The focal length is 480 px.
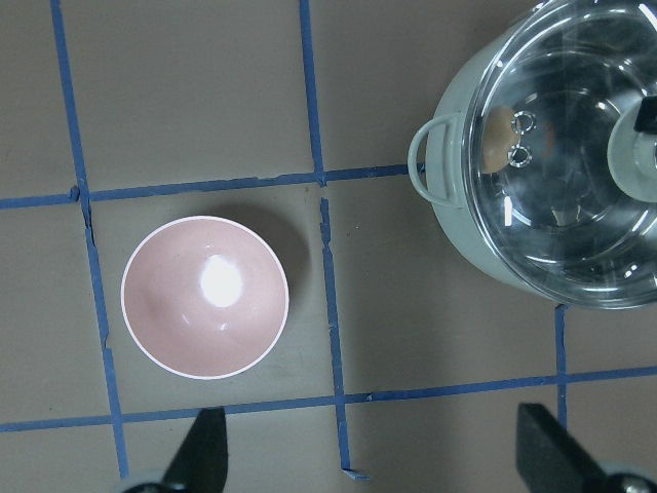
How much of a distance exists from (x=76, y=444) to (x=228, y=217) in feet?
0.975

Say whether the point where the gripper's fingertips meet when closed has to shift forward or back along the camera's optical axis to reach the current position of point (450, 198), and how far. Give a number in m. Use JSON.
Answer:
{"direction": "forward", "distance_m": 0.211}

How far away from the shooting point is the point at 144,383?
1.654ft

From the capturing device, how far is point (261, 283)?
1.563ft

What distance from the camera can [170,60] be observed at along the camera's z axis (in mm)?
464

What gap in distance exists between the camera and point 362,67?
0.468 metres

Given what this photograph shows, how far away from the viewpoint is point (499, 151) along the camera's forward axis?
407 mm

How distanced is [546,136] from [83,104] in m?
0.445

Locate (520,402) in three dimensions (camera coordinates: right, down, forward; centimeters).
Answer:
(20.4, 16.6, 51.3)

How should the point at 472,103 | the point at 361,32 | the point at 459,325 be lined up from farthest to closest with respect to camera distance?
the point at 459,325 → the point at 361,32 → the point at 472,103

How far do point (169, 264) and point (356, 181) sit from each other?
0.202 m

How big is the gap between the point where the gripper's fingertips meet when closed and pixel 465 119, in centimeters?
25.4

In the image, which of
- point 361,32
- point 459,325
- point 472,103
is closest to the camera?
point 472,103

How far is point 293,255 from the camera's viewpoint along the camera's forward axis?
49.0 centimetres

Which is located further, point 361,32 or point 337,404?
point 337,404

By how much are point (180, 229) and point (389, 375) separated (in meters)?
0.262

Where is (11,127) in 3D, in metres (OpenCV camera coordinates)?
(-0.316, -0.119, 0.469)

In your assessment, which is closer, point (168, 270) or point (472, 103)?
point (472, 103)

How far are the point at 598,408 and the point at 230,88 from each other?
0.513 meters

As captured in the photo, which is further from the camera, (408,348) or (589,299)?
(408,348)

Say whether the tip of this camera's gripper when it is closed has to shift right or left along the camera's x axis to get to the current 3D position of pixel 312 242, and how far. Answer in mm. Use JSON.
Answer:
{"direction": "left", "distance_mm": 32}

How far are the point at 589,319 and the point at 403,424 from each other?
8.91 inches

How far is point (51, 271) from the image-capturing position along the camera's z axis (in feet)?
1.598

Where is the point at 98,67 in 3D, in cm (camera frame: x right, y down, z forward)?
(-22.7, -17.6, 46.3)

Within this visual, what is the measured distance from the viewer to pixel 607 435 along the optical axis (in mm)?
519

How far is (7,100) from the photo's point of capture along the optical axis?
1.527ft

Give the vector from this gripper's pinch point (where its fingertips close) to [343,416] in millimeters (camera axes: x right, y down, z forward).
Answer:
(1, 123, 351)
